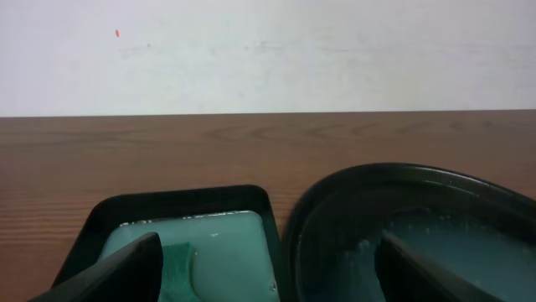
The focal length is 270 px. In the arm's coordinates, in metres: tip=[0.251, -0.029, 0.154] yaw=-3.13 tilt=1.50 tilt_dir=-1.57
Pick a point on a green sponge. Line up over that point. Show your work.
Green sponge: at (176, 286)
Spot straight below the gripper: below the picture
Gap right in the picture ≈ -0.073 m
Gap up in the picture ≈ 0.075 m
Picture right, in the arm's axes = (cos(yaw), sin(yaw)) = (cos(-3.13), sin(-3.13)) = (-1.000, -0.012)
Picture up, in the arm's axes = (-sin(yaw), cos(yaw)) = (0.012, -1.000)
Move = gap right * picture right + gap up * picture up = -0.073 * (-1.000, -0.012) + 0.075 * (0.012, -1.000) = (0.074, -0.074) m
Target = tip + move = (0.251, -0.029) + (0.074, -0.074) = (0.325, -0.103) m
Length of the move = sqrt(0.074^2 + (-0.074)^2) = 0.105 m
Lined up before the move (within 0.02 m)? 0.105 >= 0.02, so no
